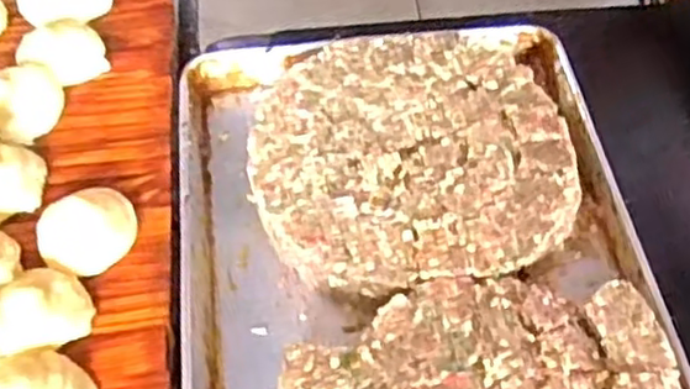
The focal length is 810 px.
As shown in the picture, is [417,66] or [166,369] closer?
[166,369]

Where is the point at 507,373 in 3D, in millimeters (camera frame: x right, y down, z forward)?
(130, 143, 632)

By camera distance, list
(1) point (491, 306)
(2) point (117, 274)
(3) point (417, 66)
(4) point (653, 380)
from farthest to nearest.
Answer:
(3) point (417, 66)
(2) point (117, 274)
(1) point (491, 306)
(4) point (653, 380)

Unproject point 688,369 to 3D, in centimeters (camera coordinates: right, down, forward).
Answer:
(28.3, 14.5, 63.0)

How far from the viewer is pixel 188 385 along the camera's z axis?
666 mm

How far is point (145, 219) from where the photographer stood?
0.775 m

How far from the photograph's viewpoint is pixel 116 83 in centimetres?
88.5

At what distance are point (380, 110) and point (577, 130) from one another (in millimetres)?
206

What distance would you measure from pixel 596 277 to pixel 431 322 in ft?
0.620

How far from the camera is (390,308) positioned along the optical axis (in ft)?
2.230

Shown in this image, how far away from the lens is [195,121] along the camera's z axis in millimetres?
872

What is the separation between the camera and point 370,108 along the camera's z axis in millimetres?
819

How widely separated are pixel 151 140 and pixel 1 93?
144mm

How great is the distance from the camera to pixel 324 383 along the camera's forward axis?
2.099 ft

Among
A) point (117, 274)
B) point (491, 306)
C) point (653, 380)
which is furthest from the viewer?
point (117, 274)

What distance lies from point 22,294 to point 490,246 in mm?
380

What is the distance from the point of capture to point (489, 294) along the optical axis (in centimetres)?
68.3

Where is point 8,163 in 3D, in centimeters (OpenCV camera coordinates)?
(-29.6, -2.6, 80.7)

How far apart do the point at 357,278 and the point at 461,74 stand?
0.267m

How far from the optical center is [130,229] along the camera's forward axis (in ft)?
2.476

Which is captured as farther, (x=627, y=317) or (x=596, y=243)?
(x=596, y=243)

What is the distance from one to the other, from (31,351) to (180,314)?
11.2cm
